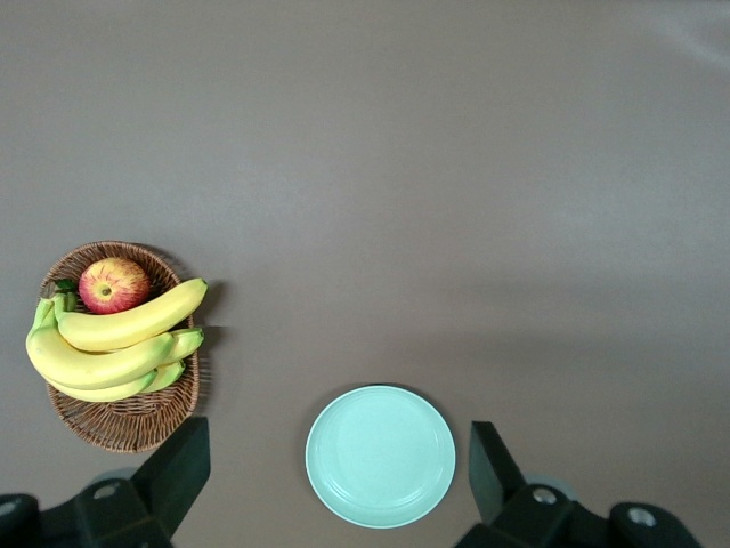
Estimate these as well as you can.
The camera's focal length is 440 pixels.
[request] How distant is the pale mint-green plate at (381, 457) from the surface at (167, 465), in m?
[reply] 0.530 m
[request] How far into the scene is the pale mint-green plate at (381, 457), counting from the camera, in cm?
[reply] 60.6 cm
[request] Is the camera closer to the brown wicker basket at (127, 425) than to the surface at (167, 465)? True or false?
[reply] False
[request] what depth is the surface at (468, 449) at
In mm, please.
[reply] 605 mm
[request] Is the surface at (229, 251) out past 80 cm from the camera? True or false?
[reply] False
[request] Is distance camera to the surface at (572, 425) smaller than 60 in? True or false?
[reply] True
